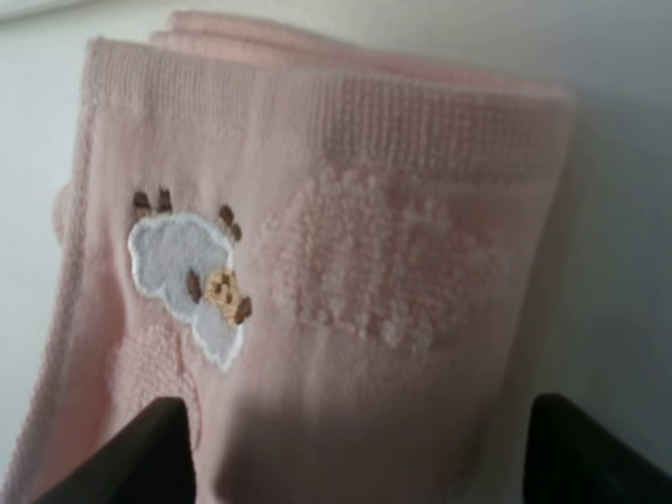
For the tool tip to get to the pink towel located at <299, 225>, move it 1 cm to the left, 4 cm up and 0 cm forward.
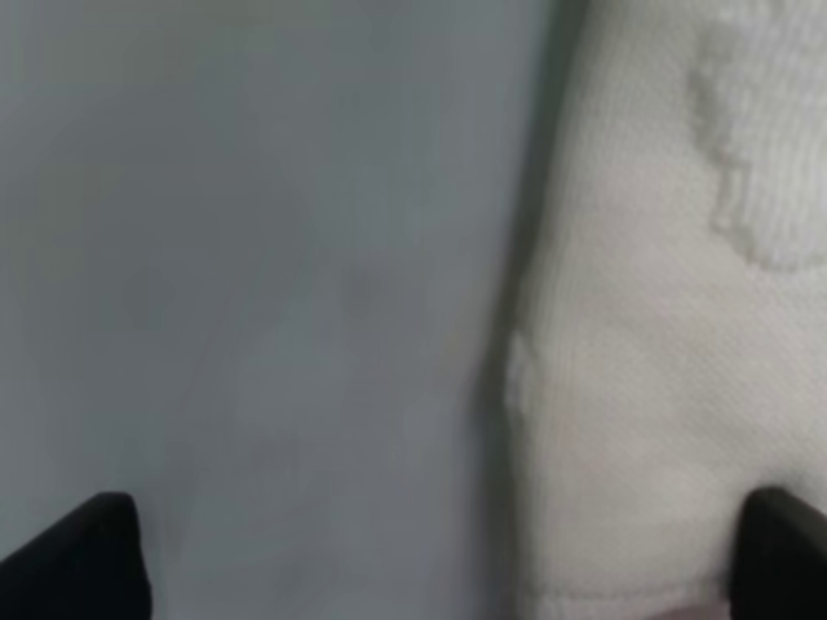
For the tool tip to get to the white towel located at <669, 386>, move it 3 cm to the right, 2 cm up and 1 cm back.
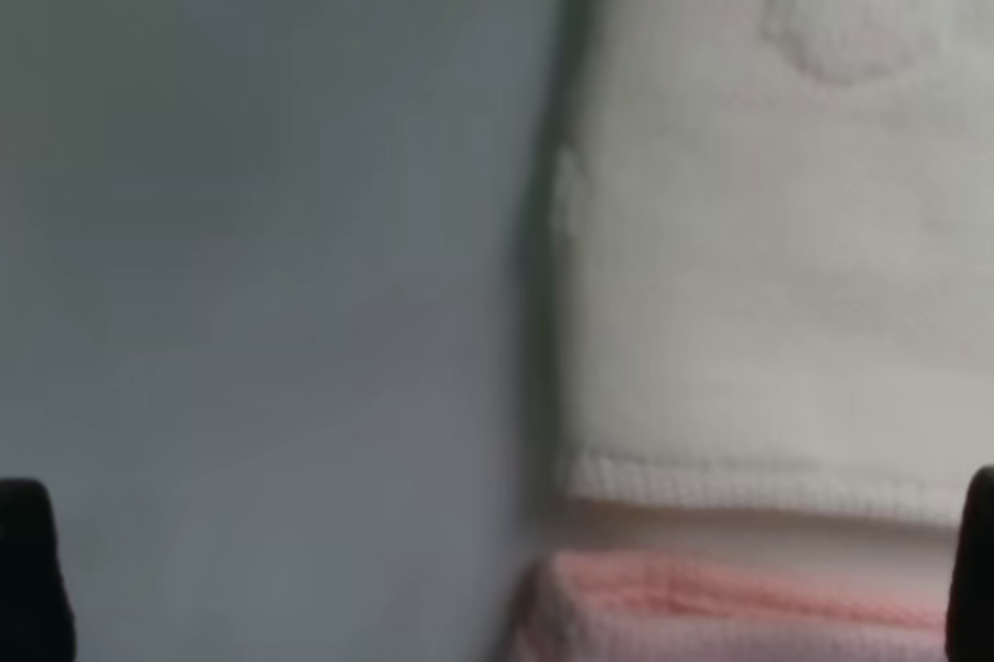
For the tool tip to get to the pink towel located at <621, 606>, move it 2 cm to the right, 3 cm down and 2 cm forward.
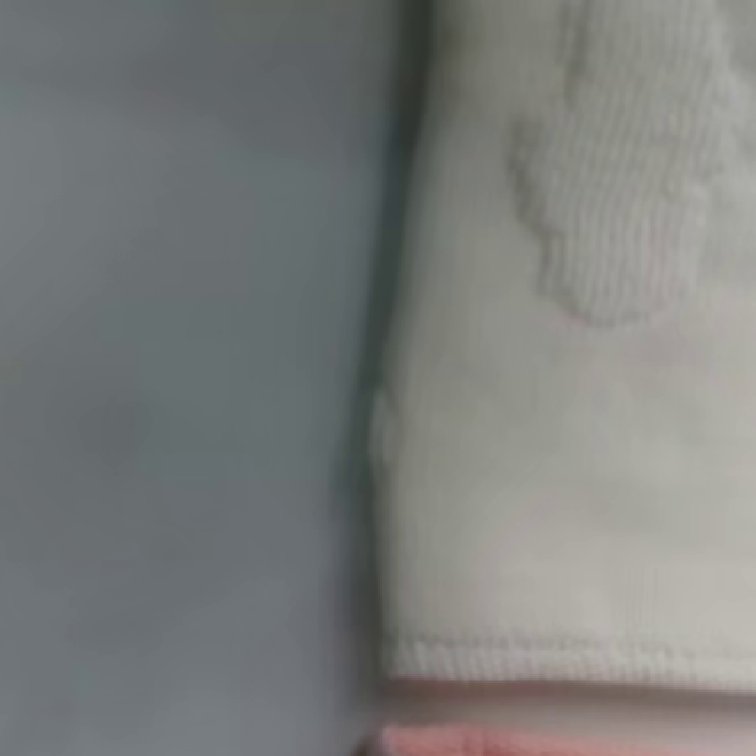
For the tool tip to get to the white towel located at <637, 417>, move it 4 cm to the right, 1 cm up and 5 cm forward.
